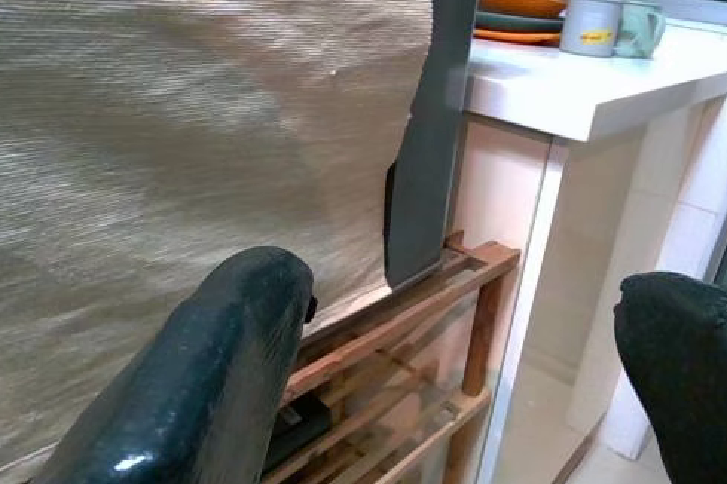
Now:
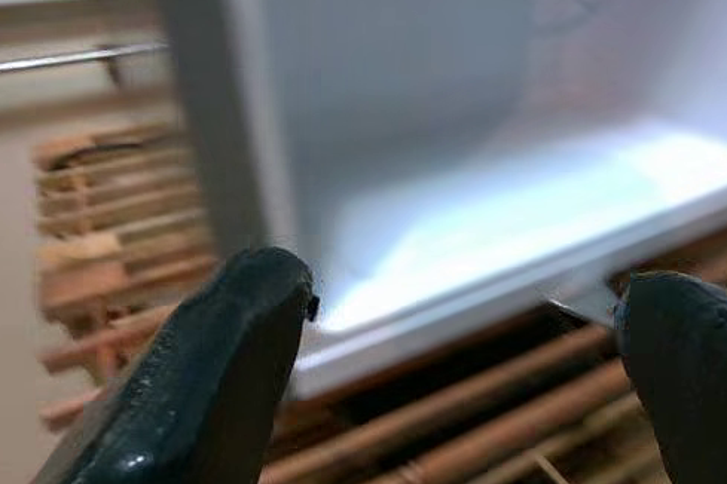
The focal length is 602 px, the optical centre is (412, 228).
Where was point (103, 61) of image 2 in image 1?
out of view
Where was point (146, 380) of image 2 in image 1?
on the gripper
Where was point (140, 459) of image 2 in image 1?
on the gripper
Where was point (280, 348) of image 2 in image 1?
on the gripper
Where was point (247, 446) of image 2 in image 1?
on the gripper
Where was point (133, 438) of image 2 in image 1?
on the gripper
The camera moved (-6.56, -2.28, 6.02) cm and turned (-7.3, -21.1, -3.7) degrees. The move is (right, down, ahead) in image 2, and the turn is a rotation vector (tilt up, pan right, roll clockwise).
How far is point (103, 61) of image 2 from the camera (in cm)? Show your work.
In image 1: out of view, so can't triangulate
Depth ≈ 56.7 cm
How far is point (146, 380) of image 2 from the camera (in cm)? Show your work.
In image 1: it moves with the camera, so can't triangulate
Depth ≈ 6.2 cm
